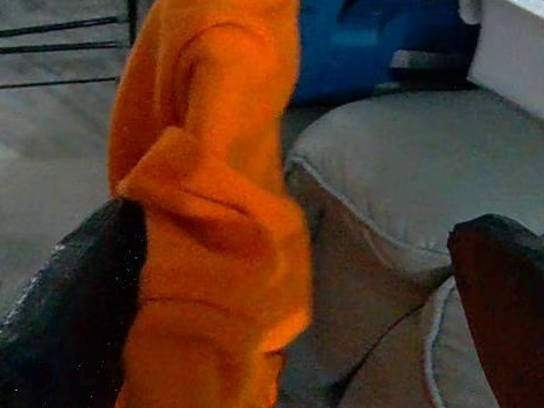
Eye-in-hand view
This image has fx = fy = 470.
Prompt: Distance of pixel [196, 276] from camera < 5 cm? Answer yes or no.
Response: no

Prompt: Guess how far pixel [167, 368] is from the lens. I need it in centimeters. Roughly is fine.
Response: approximately 8 cm

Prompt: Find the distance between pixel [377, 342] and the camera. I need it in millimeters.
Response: approximately 493 mm

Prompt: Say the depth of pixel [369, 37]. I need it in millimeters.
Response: approximately 501 mm

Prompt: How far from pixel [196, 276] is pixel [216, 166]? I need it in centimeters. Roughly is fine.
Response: approximately 2 cm

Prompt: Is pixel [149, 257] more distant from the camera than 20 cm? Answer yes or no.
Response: no

